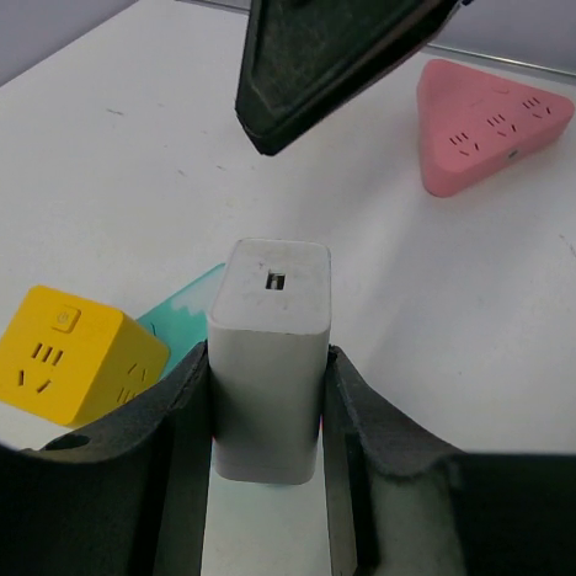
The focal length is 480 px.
Suppose the plug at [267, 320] and the yellow cube at [70, 357] trade spots. Would the plug then be the one farther left in the image?

yes

Reading across the image the way English is read, which one comes later, the plug or the yellow cube at [70, 357]?

the plug

In a depth map where nearer surfaces are rendered brighter, which of the plug or the yellow cube at [70, 357] would appear darker?

the yellow cube

Starting at the camera, which would the arm touch after the longer straight move, the plug or the yellow cube at [70, 357]?

the yellow cube

